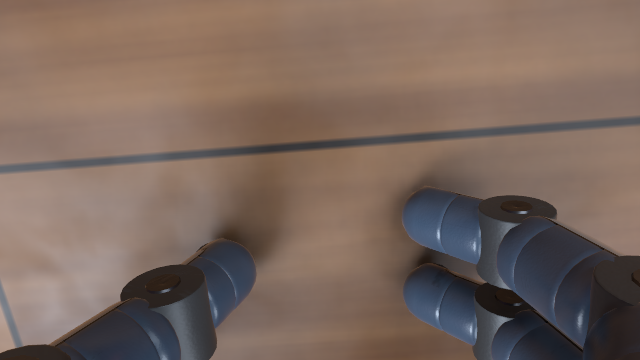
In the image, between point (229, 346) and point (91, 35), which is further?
point (229, 346)

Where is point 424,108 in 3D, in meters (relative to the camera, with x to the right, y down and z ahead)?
(0.027, -0.019, 0.120)

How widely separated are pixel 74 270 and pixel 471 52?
127mm

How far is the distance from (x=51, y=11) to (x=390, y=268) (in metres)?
0.112

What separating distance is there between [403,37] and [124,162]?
3.18 inches

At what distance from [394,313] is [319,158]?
54 mm

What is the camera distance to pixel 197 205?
0.129 metres

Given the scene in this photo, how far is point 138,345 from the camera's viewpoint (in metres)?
0.088

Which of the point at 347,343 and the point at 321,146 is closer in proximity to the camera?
the point at 321,146

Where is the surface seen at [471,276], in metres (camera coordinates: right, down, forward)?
(0.045, 0.029, 0.136)

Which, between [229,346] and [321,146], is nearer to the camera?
[321,146]

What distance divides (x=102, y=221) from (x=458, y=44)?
0.108 metres

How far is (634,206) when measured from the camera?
0.421 feet

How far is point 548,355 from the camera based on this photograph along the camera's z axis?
90 millimetres

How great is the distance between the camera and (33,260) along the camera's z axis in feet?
0.441

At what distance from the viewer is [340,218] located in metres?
0.130

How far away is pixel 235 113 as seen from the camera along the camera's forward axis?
0.120 meters

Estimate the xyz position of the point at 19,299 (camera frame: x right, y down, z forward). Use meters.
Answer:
(-0.091, 0.036, 0.139)

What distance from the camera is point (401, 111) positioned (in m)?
0.120

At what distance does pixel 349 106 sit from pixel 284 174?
0.084ft

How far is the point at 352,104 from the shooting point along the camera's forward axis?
11.9cm
